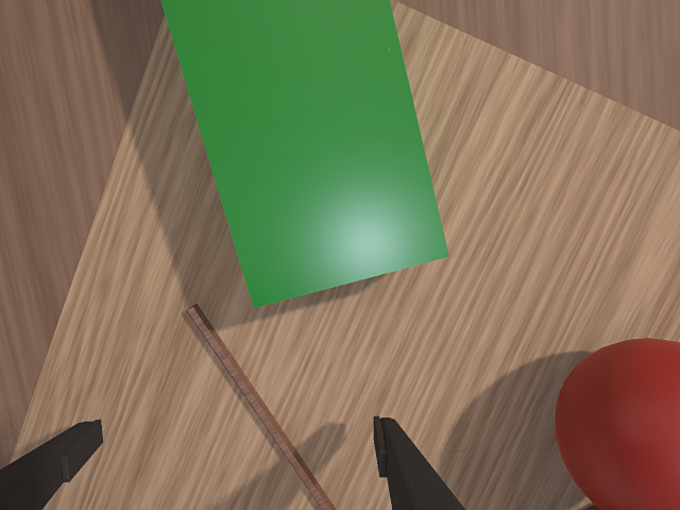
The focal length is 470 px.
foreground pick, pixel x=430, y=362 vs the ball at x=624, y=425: The ball at x=624, y=425.
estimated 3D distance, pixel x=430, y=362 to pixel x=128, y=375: 8.0 centimetres.
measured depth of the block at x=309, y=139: 9.5 centimetres.
